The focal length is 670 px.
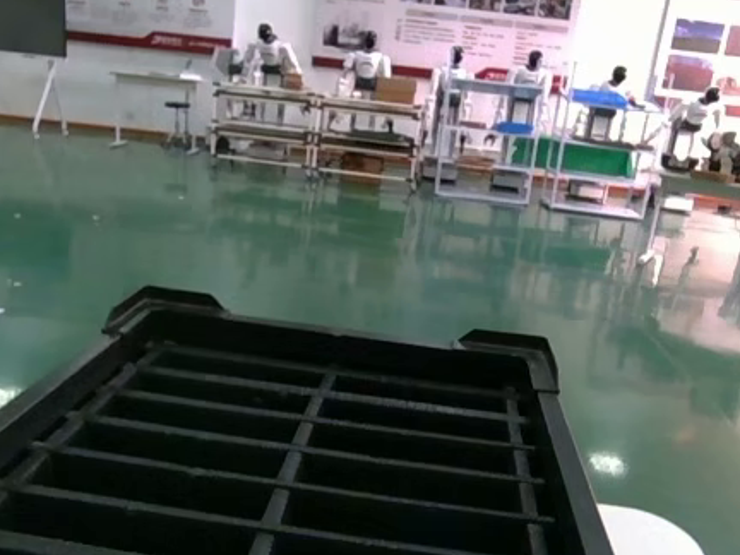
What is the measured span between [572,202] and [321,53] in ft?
9.15

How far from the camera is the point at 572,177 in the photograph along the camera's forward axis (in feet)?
18.81

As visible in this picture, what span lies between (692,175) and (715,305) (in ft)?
3.11

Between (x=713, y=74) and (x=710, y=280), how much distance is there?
8.761ft

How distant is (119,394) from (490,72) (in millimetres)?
6464

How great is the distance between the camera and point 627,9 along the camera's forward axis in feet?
20.36

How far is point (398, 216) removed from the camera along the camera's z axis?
5.10 metres

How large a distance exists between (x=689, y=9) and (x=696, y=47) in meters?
0.34

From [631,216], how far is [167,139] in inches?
177.48

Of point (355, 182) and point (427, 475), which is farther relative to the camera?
point (355, 182)

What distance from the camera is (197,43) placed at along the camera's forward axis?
6.52 m

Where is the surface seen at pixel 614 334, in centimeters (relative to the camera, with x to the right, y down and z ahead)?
(120.1, 28.3, 328.4)

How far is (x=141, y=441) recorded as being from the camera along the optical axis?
40.9 centimetres

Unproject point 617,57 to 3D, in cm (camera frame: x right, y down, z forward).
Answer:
(232.0, -206.0, 630.6)

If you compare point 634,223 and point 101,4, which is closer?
point 634,223

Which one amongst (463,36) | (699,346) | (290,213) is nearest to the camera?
(699,346)

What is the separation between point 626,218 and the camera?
5.85 m

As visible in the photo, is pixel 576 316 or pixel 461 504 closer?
pixel 461 504

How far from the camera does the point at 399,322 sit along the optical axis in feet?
9.96

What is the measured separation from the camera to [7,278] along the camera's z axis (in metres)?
3.13

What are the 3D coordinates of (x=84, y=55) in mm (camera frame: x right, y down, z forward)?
(-2729, -2123, 6468)

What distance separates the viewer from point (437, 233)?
4712 millimetres

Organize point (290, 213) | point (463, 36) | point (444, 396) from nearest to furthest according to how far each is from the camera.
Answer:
point (444, 396) < point (290, 213) < point (463, 36)
